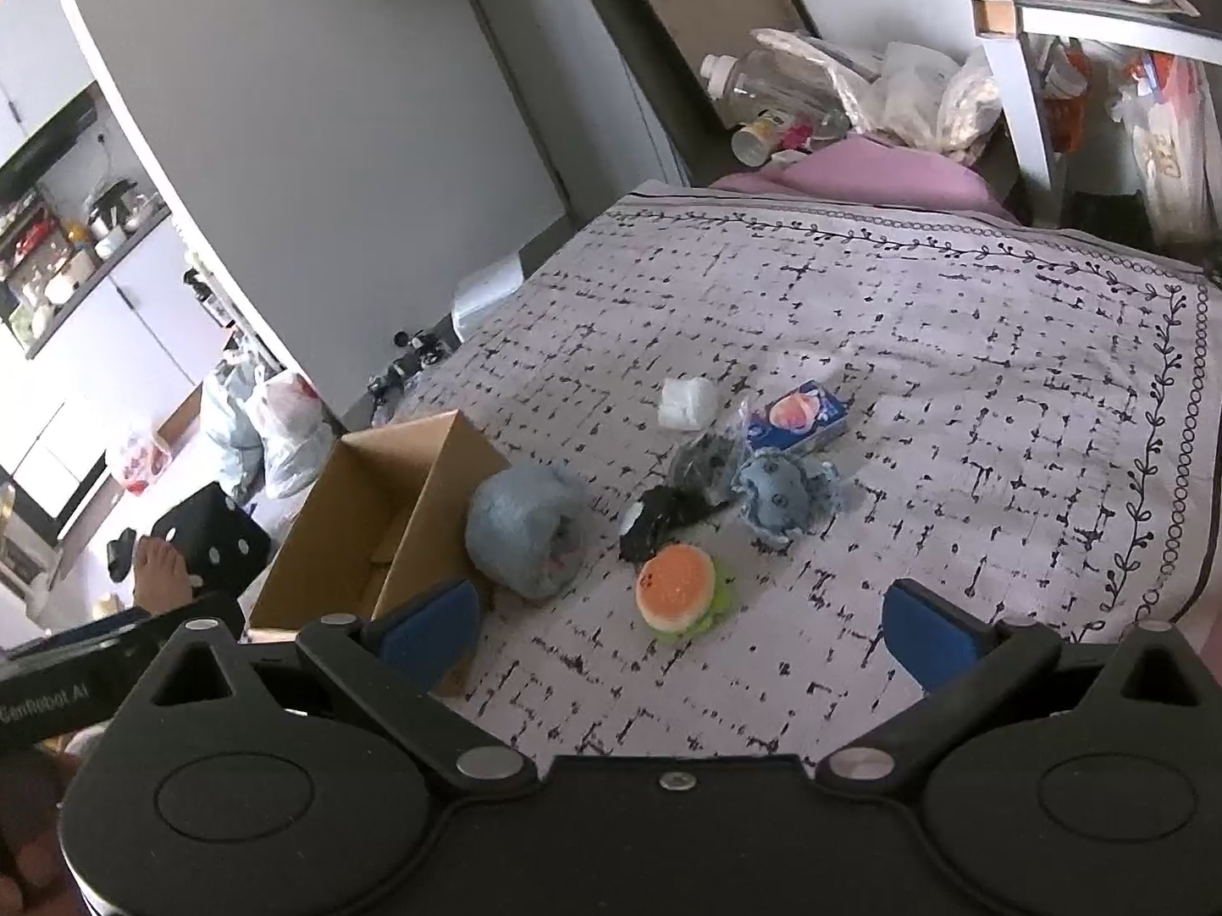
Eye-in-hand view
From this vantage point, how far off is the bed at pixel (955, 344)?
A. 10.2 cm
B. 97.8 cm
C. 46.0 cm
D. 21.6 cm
C

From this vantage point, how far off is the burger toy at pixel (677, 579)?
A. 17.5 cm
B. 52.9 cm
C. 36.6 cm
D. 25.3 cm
C

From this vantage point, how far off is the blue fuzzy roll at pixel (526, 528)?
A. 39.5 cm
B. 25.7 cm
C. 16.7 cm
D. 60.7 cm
A

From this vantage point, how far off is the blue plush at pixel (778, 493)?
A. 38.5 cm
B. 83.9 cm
A

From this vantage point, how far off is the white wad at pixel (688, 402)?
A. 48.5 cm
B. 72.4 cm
A

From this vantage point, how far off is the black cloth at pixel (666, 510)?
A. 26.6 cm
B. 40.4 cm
B

